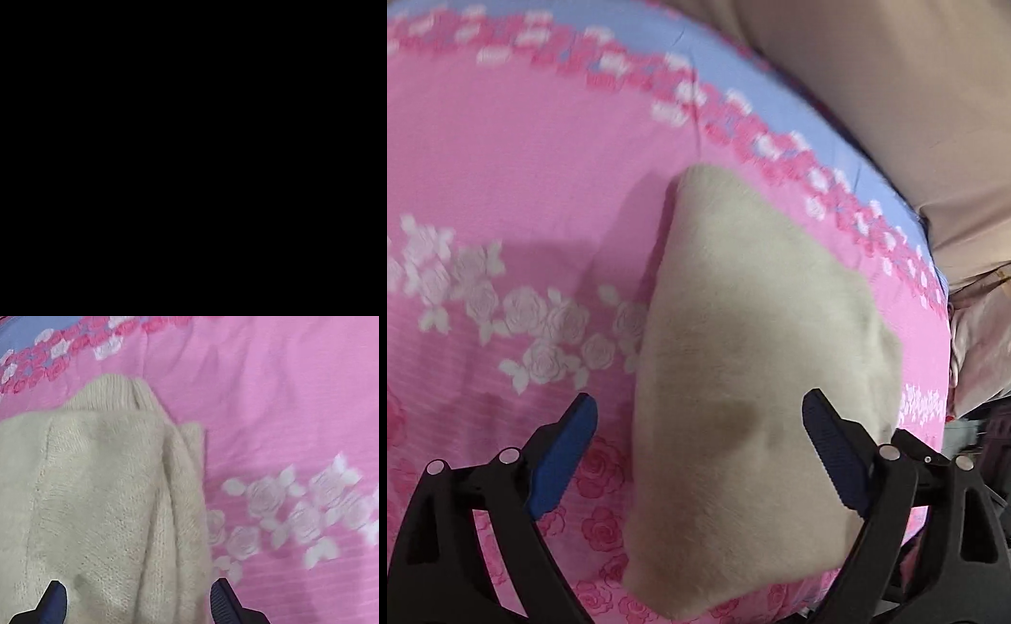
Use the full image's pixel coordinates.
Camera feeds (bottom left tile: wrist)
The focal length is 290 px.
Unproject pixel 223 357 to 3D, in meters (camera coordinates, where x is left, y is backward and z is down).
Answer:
(-0.031, -0.229, -0.095)

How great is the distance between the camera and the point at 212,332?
9.68 inches

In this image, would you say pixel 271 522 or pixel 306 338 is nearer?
pixel 271 522

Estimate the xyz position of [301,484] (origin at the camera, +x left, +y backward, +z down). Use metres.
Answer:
(-0.072, -0.174, 0.007)

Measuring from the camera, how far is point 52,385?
0.973 ft

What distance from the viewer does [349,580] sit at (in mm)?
142

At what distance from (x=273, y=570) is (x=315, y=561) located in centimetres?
2.7

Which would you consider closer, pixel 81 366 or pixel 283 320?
pixel 283 320

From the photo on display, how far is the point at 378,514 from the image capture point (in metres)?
0.152

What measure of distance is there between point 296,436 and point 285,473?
0.095ft

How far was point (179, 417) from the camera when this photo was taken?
221 millimetres

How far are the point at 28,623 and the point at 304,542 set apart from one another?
0.150 meters

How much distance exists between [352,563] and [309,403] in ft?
0.362

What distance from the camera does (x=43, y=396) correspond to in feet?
0.963

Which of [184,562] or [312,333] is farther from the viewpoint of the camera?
[312,333]

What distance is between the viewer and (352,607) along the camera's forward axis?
13.4 centimetres

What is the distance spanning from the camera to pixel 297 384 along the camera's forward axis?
0.198m
